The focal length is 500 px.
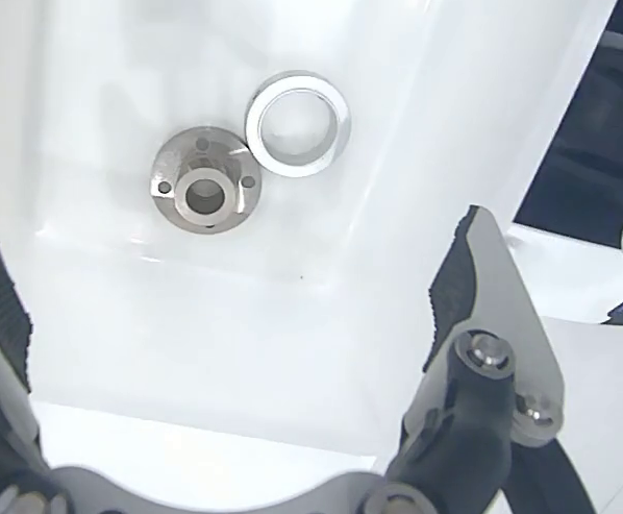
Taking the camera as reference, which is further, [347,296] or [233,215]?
[347,296]

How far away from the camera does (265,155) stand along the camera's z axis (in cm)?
23.3

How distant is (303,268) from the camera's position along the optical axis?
0.927 feet

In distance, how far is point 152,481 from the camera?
1.160ft

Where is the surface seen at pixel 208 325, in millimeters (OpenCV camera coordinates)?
(-59, 40, 289)

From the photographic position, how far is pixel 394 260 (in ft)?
0.941

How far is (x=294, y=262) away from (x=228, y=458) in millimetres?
159

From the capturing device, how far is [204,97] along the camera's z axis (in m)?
0.226

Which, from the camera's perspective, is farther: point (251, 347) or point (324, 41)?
point (251, 347)

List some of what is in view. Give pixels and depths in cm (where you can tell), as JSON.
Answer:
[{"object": "plain ring", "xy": [299, 138]}, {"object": "flanged hub", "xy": [202, 190], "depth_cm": 23.5}]

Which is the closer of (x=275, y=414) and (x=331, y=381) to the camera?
(x=275, y=414)

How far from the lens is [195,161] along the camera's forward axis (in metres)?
0.226

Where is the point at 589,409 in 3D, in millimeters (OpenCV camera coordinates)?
(731, 399, 1511)

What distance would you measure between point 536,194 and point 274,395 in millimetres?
546

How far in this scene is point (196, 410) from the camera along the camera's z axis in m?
0.225

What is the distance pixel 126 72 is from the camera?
0.214 metres

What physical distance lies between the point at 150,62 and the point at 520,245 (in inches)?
23.30

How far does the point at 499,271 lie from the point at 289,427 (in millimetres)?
143
